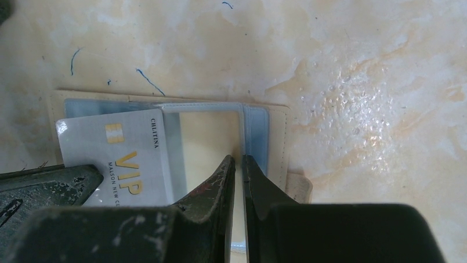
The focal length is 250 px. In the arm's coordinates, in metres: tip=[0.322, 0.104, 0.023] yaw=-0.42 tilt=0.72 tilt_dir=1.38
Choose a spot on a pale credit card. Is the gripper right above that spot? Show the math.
Pale credit card: at (113, 141)
Where the gripper would land: (242, 155)
Gap right in the image ≈ -0.072 m
Gap up in the image ≈ 0.011 m
Image right, in the arm's axes = (cos(yaw), sin(yaw)) = (cos(-0.42), sin(-0.42)) = (0.913, -0.408)
Image up, in the arm's axes = (-sin(yaw), cos(yaw)) = (0.408, 0.913)
Move = gap right * image right + gap up * image up = -0.072 * (0.913, -0.408) + 0.011 * (0.408, 0.913) = (-0.061, 0.039) m
Goal = tip + move = (0.322, 0.104) + (-0.061, 0.039) = (0.261, 0.143) m
Length of the move = sqrt((-0.061)^2 + 0.039^2) = 0.072 m
Lined up (within 0.02 m)? 0.072 >= 0.02, so no
